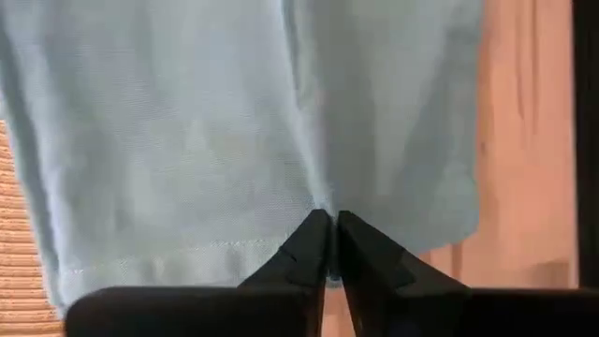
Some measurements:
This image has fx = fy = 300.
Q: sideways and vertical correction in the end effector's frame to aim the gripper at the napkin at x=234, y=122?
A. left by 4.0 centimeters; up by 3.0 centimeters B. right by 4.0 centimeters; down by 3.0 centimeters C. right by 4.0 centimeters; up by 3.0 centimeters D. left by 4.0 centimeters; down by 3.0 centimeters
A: A
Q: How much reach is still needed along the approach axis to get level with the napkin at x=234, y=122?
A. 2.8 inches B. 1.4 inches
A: B
